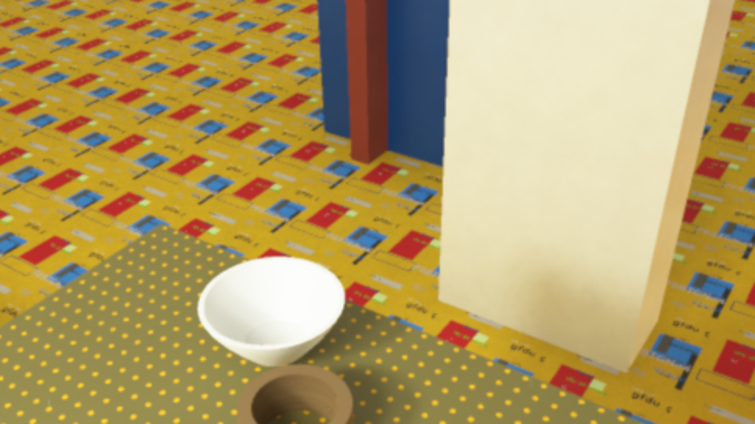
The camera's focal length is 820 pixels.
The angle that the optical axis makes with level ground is 33°.
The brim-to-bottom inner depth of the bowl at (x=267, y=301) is 5.3 cm.
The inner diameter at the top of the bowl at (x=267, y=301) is 13.5 cm.
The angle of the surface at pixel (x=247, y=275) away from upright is 28°.
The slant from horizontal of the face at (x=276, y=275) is 60°.
